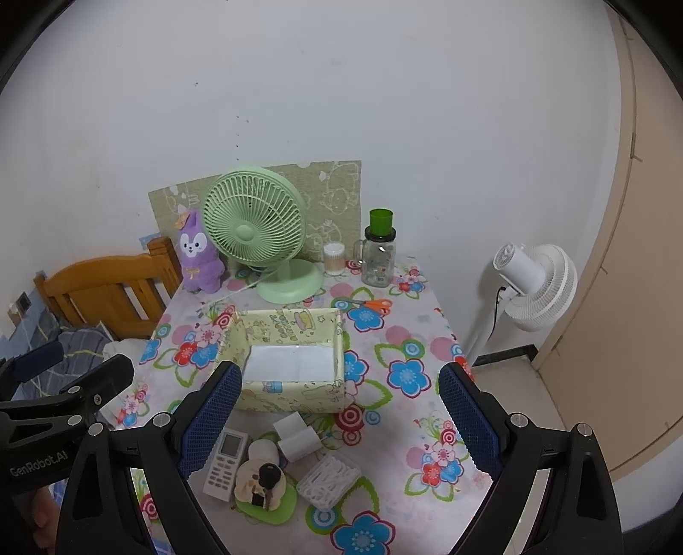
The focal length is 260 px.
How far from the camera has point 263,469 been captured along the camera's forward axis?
0.967ft

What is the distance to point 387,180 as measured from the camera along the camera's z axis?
2.060 feet

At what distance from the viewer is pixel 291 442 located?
1.054ft

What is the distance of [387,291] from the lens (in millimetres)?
638

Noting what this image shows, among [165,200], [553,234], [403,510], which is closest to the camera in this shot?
[403,510]

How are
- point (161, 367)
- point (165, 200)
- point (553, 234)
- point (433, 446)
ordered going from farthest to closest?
point (553, 234), point (165, 200), point (161, 367), point (433, 446)

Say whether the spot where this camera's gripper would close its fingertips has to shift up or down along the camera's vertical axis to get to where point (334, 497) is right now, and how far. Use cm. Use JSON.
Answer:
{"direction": "down", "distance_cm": 24.3}

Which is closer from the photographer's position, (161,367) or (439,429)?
(439,429)

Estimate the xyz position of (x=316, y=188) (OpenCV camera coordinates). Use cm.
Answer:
(-5.9, -26.5, 63.0)

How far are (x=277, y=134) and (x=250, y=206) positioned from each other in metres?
0.256

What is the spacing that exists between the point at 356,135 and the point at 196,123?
40.2cm

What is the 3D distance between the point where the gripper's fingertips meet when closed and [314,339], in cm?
36.7

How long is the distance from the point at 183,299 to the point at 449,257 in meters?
0.815

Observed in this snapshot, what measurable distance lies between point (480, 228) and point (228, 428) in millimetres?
838

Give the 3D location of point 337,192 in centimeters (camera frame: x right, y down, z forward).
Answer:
(-0.7, -25.6, 64.0)

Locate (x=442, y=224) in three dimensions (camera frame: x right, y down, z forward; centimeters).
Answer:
(30.3, -19.9, 71.6)

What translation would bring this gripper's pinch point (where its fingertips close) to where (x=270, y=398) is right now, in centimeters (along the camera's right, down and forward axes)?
(-10.3, 12.1, 22.9)

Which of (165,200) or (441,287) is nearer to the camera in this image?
(165,200)

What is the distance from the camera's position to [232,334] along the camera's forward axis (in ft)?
1.412

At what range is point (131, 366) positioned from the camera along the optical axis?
111 mm

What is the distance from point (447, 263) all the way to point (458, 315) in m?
0.269

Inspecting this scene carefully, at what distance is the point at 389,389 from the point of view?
431 millimetres

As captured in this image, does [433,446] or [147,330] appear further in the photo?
[147,330]

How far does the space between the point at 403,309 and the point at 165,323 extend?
596mm

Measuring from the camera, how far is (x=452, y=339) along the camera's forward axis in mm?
510

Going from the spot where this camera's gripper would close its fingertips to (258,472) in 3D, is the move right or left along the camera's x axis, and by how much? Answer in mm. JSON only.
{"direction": "left", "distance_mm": 117}

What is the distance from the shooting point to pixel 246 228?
1.455ft
